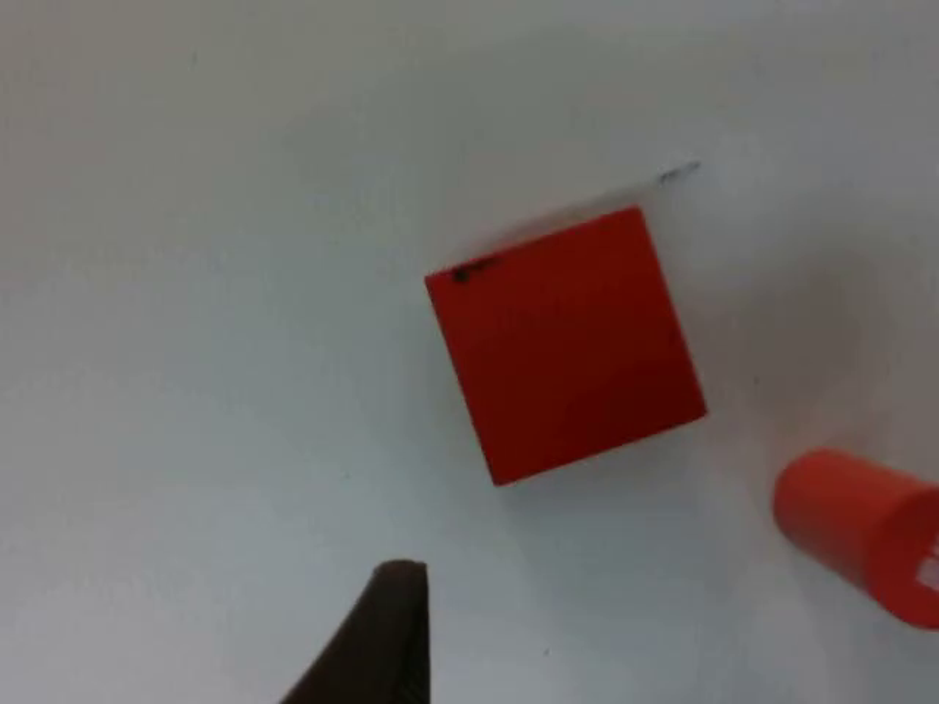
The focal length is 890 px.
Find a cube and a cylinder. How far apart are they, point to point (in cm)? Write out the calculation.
Cube: at (565, 345), depth: about 19.3 cm
Cylinder: at (864, 533), depth: about 18.7 cm
Difference in the image plane: about 7.3 cm
Depth difference = 19.3 - 18.7 = 0.6 cm
Distance = sqrt(difference in the image plane^2 + depth difference^2) = sqrt(7.3^2 + 0.6^2) = 7.3 cm
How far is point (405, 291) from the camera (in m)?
0.241
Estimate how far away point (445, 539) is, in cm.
24.3
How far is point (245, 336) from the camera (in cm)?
24.0
